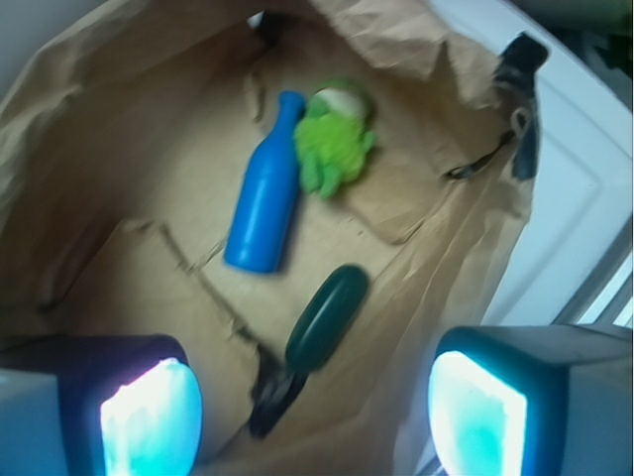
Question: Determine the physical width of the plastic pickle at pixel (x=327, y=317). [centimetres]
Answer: 2.8 centimetres

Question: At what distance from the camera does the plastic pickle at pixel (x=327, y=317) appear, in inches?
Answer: 7.5 inches

